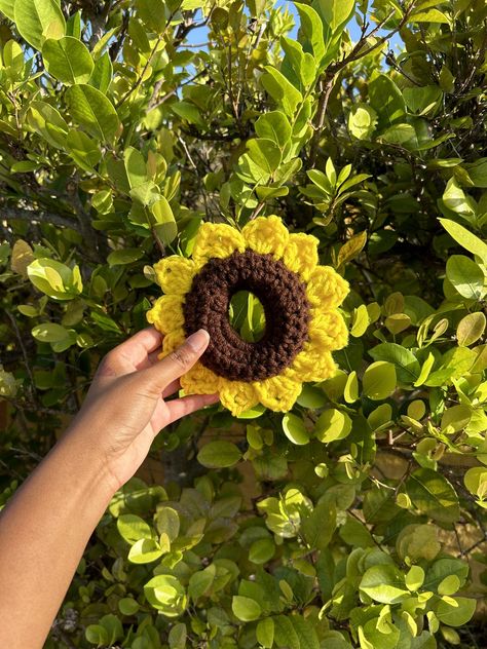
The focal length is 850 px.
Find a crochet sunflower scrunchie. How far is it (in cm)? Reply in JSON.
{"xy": [281, 301], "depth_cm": 60.4}
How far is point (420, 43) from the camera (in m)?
0.704
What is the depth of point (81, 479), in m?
0.564
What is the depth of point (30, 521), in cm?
53.6
